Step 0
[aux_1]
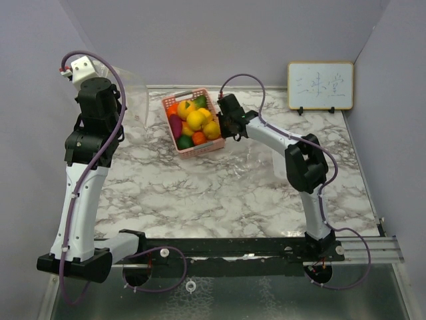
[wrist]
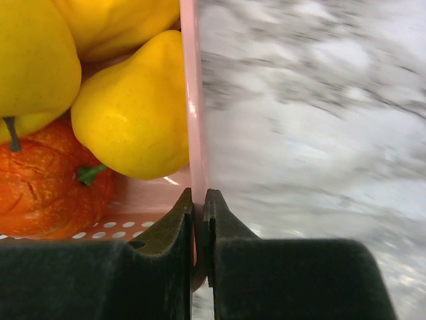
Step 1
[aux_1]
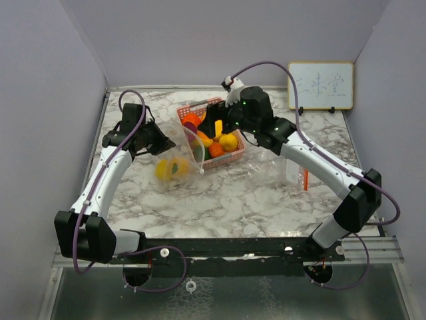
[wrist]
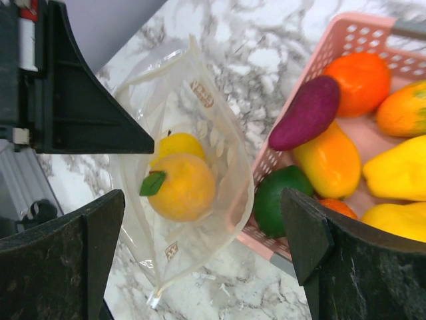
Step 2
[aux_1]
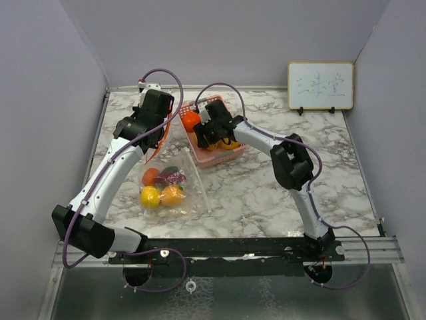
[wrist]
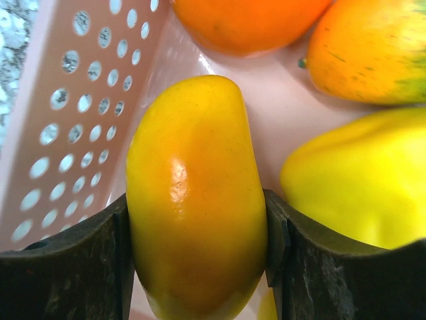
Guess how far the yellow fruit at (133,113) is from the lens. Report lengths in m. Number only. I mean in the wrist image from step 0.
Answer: 0.132
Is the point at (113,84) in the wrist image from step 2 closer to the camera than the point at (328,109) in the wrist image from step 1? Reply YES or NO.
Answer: YES
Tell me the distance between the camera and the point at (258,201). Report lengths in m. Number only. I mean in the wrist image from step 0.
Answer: 0.204
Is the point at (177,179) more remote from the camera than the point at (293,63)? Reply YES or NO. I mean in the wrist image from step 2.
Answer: NO
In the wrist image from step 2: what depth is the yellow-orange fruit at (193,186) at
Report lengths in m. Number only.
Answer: 0.095
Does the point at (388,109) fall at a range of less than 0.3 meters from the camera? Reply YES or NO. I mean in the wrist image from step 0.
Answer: YES
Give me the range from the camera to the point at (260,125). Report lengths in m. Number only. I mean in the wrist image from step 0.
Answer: 0.194
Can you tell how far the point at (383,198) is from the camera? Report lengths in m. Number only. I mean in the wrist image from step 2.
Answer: 0.098
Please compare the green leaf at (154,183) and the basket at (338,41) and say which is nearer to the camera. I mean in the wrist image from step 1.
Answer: green leaf
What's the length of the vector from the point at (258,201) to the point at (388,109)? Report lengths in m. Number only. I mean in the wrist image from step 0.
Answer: 0.114
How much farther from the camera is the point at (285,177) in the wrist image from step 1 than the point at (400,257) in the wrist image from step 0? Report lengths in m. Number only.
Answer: 0.106
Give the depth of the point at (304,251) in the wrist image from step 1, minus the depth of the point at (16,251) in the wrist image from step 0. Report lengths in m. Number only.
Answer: 0.079
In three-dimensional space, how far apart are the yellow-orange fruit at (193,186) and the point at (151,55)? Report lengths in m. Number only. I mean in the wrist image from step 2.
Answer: 0.101
